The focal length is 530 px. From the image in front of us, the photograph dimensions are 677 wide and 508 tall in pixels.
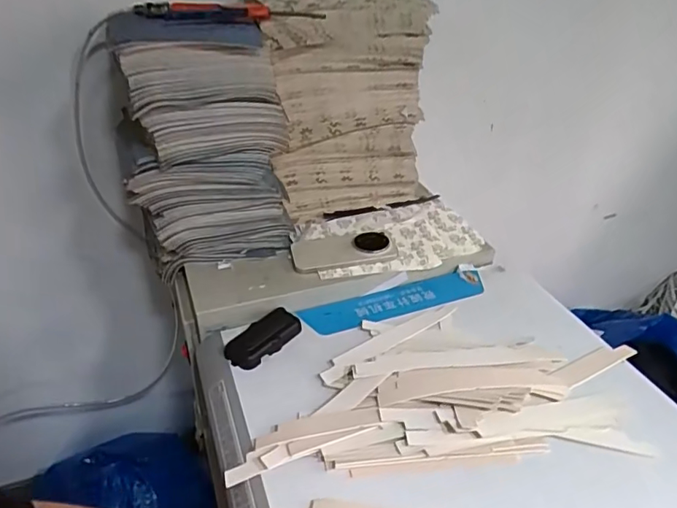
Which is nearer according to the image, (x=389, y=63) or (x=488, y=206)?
(x=389, y=63)

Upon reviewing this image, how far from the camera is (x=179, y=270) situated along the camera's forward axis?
79.0 centimetres

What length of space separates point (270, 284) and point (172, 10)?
1.238 ft

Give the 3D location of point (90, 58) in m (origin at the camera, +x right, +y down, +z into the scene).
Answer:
(-0.356, -0.281, 0.758)

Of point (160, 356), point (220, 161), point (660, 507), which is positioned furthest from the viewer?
point (160, 356)

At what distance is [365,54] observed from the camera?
805 millimetres

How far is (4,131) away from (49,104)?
13.0cm

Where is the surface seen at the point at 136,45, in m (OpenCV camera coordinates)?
(-0.235, -0.243, 0.616)

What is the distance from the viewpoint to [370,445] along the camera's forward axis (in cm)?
56.9

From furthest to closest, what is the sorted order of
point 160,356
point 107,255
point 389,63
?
point 160,356 > point 107,255 > point 389,63

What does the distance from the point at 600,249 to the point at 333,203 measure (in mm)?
1027

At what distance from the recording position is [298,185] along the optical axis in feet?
2.89

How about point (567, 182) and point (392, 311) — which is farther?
point (567, 182)

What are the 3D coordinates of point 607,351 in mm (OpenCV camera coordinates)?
(350, 127, 687)

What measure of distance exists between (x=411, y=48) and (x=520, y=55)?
36.7 centimetres

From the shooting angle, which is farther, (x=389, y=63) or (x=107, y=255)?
(x=107, y=255)

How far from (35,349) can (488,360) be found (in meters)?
0.94

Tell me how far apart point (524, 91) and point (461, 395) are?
2.584 ft

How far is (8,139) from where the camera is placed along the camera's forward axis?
3.009 ft

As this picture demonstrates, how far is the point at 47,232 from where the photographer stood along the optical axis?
1.02 meters

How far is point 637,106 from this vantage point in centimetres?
129.5

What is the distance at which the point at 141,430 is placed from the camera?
4.011ft

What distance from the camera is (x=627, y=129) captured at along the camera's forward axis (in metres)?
1.34
